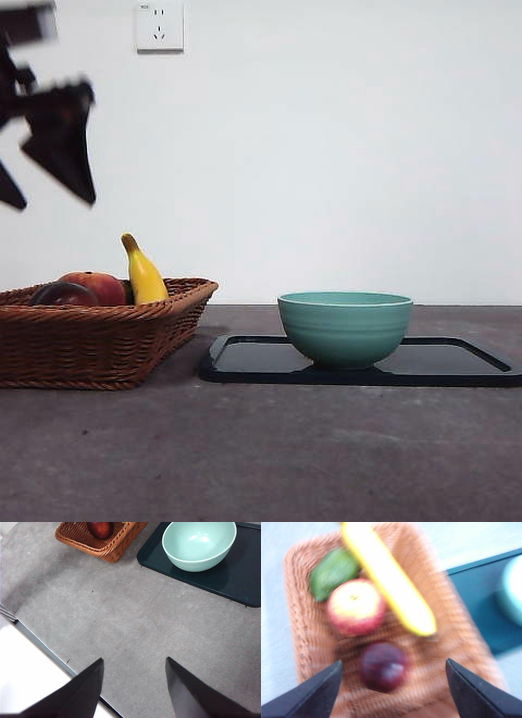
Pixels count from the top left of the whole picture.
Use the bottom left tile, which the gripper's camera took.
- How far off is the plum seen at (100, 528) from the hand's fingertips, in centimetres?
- 39.6 cm.
